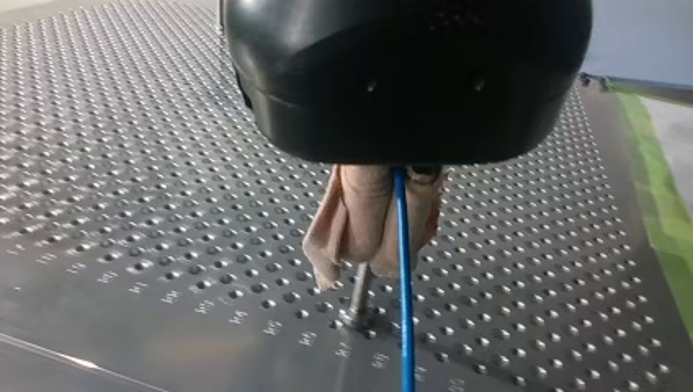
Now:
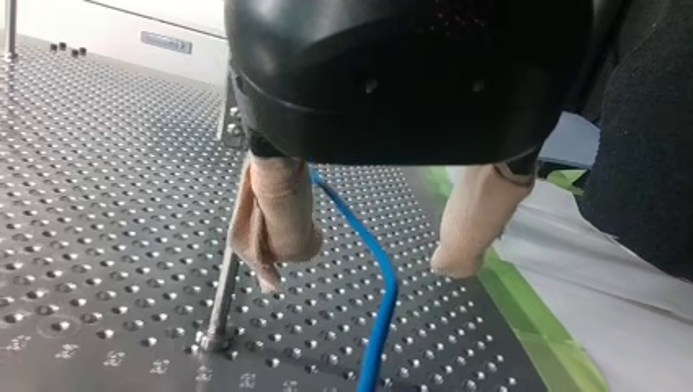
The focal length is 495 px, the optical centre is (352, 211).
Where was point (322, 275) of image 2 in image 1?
[471, 256]
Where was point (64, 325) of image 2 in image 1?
[239, 294]
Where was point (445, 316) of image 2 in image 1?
[603, 310]
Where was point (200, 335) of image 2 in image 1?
[342, 313]
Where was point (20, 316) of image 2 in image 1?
[208, 283]
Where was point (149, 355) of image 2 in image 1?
[301, 327]
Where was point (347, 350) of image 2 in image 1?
[483, 341]
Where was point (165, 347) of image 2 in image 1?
[315, 320]
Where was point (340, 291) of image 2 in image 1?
[488, 275]
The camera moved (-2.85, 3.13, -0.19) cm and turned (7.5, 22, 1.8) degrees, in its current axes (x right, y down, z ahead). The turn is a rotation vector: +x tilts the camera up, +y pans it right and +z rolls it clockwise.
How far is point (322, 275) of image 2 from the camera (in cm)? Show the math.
Match in image 1: (471, 256)
Lens distortion: small
With the camera's turn undone = (471, 256) rotated by (-7.5, -22, -1.8) degrees = (281, 321)
Parallax in y = 321 − 275 = 46 px
Pixels from centre = 321 − 211 = 110 px
Depth = (focal length × move down − pixels from centre × move ahead) ÷ parallax = (495 × 3.13 − 110 × (-0.19)) ÷ 46 = (1549.35 − (-20.9)) ÷ 46 = 1570.25 ÷ 46 = 34.1 cm
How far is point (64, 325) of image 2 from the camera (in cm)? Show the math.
Match in image 1: (239, 294)
Lens distortion: small
With the camera's turn undone = (239, 294) rotated by (-7.5, -22, -1.8) degrees = (3, 394)
Parallax in y = 394 − 325 = 69 px
Pixels from centre = 394 − 211 = 183 px
Depth = (focal length × move down − pixels from centre × move ahead) ÷ parallax = (495 × 3.13 − 183 × (-0.19)) ÷ 69 = (1549.35 − (-34.77)) ÷ 69 = 1584.12 ÷ 69 = 23.0 cm
